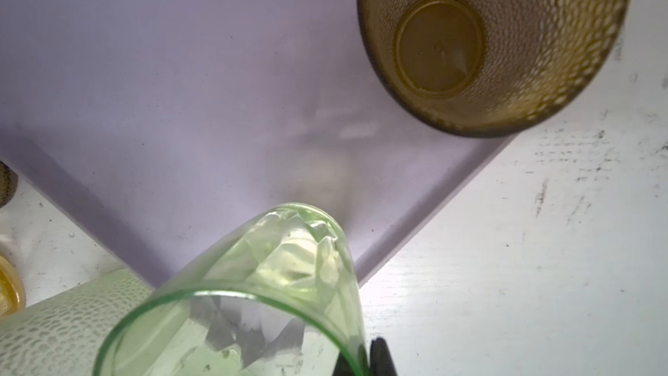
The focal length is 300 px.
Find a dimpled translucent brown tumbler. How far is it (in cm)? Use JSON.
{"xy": [541, 6], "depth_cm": 11.4}
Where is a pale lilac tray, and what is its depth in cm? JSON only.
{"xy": [153, 62], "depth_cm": 16.2}
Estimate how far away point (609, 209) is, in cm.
17.3
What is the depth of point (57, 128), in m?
0.172
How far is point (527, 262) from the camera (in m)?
0.181
